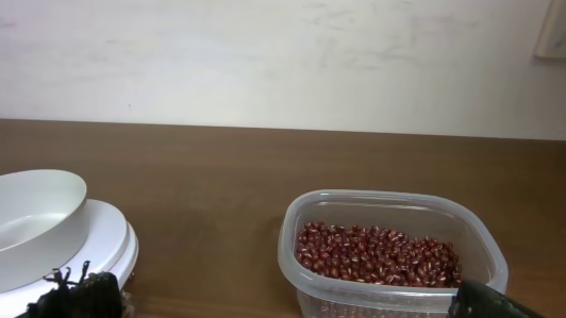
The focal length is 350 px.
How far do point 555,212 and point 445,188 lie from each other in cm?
12.6

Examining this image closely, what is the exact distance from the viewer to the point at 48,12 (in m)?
0.583

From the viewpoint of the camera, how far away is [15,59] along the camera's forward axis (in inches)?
24.80

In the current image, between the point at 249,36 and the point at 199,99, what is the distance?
0.475ft

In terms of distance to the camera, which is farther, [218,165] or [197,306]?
[218,165]

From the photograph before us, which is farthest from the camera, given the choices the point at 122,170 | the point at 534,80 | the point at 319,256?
the point at 534,80

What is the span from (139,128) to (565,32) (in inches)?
27.71

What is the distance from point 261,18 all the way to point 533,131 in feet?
1.625

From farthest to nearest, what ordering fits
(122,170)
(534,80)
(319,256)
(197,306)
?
(534,80) → (122,170) → (197,306) → (319,256)

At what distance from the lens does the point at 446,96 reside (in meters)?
0.569

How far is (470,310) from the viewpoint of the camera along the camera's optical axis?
85 millimetres

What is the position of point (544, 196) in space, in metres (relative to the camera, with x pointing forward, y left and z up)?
(0.435, -0.339, -0.048)

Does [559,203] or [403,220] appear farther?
[559,203]

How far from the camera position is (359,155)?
0.538 m

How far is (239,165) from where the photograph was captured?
0.513 meters

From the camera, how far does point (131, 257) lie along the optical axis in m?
0.317

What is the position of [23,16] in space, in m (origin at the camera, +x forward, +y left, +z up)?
(0.592, 0.435, 0.240)

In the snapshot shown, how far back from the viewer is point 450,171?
49.2 cm

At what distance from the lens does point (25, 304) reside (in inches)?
10.10

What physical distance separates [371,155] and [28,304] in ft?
1.469

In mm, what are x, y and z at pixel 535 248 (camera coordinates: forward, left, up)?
(350, -265, -94)

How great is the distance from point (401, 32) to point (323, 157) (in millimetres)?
228

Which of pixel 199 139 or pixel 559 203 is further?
pixel 199 139
